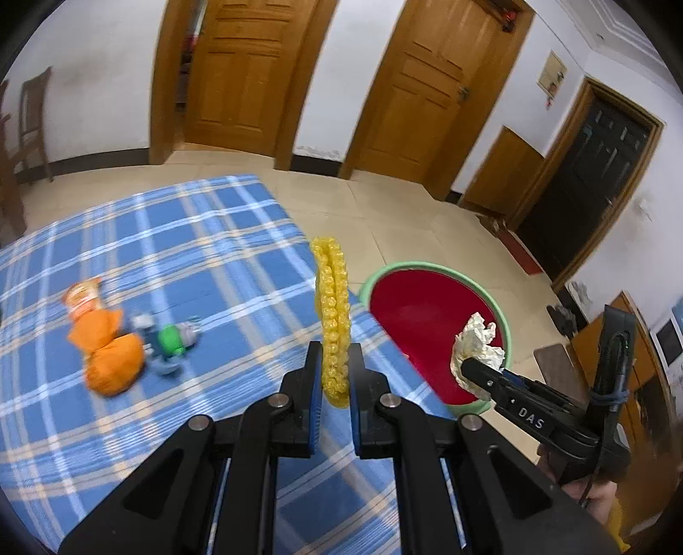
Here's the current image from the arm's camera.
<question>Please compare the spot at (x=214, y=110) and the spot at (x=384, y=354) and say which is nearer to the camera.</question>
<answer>Of the spot at (x=214, y=110) and the spot at (x=384, y=354), the camera is closer to the spot at (x=384, y=354).</answer>
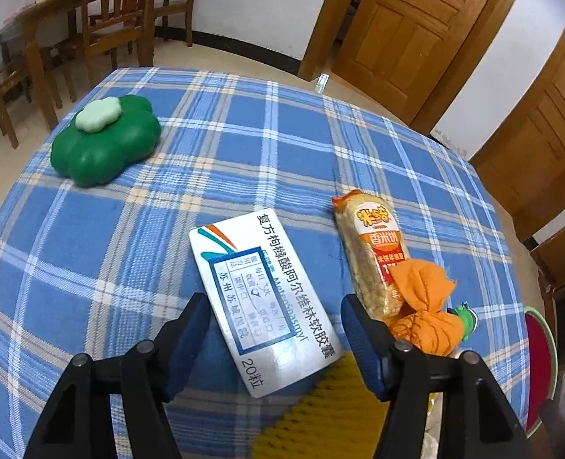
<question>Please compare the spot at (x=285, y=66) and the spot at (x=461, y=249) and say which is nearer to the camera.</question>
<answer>Of the spot at (x=285, y=66) and the spot at (x=461, y=249), the camera is closer to the spot at (x=461, y=249).</answer>
